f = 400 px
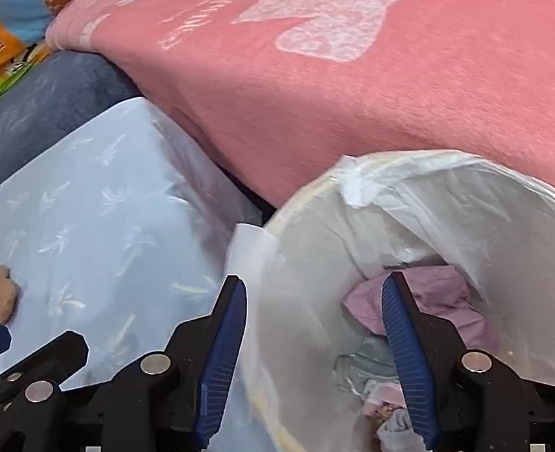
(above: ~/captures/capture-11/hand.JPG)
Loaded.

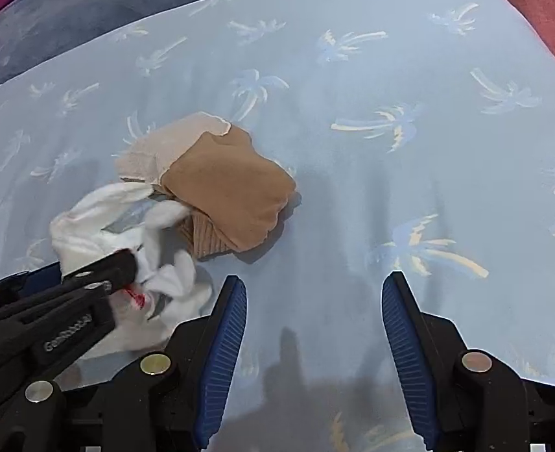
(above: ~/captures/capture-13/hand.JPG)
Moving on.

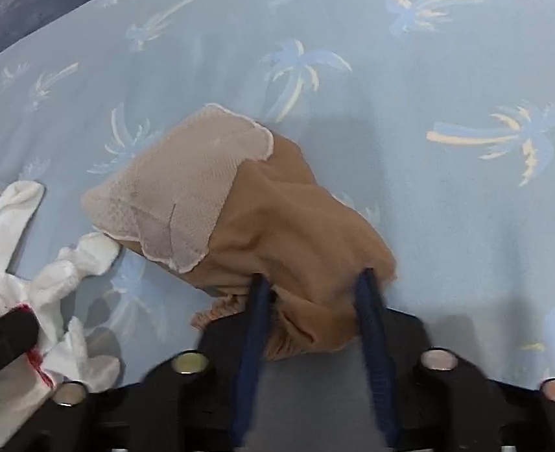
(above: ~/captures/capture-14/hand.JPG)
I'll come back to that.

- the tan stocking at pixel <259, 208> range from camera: 117 millimetres
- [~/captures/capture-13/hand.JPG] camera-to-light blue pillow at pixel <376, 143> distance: 224 millimetres
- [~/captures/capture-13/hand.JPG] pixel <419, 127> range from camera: 222 millimetres
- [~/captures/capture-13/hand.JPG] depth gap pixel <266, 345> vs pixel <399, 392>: 26 millimetres
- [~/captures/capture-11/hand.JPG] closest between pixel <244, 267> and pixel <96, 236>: pixel <244, 267>
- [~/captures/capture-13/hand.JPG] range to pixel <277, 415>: 165 millimetres
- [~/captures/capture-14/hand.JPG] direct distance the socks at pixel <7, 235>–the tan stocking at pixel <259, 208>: 155 millimetres
